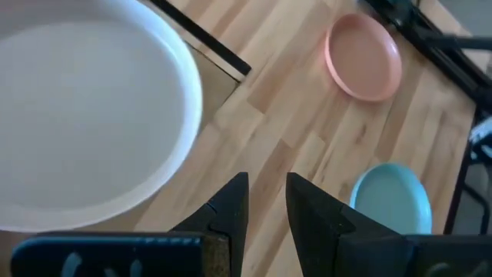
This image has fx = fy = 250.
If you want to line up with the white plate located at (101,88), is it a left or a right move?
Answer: left
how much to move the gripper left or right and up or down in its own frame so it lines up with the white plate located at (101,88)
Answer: 0.132 metres left, 0.026 metres up
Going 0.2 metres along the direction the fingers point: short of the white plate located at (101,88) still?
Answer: nope
